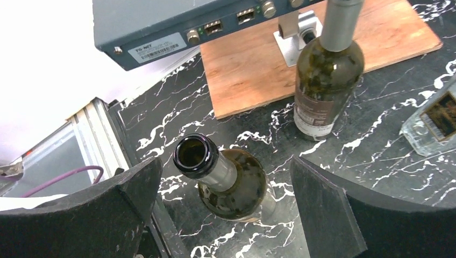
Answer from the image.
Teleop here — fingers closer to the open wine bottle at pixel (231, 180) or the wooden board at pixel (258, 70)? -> The open wine bottle
